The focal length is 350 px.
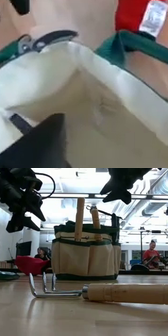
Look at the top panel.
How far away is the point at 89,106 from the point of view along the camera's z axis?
1.335ft

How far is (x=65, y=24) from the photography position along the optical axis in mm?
473

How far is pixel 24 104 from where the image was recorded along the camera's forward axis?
309 mm

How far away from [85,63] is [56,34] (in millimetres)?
199

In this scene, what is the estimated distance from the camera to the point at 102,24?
45.7cm

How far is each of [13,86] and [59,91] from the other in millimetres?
46

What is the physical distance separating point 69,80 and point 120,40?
66 millimetres

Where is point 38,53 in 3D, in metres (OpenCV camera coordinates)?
(-0.038, -0.026, 0.290)

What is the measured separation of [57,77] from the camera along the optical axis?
0.31 metres

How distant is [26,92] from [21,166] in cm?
23.7

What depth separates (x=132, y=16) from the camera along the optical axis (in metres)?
0.39

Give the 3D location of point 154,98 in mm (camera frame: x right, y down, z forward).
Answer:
(50, 10, 245)

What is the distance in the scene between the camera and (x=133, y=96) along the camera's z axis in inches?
10.07

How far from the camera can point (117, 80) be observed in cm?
26.0

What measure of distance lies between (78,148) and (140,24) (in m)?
0.15

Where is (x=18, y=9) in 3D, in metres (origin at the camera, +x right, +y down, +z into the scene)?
(-0.059, -0.068, 0.312)

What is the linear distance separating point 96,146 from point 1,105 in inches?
5.42

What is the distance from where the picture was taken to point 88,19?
0.47 metres
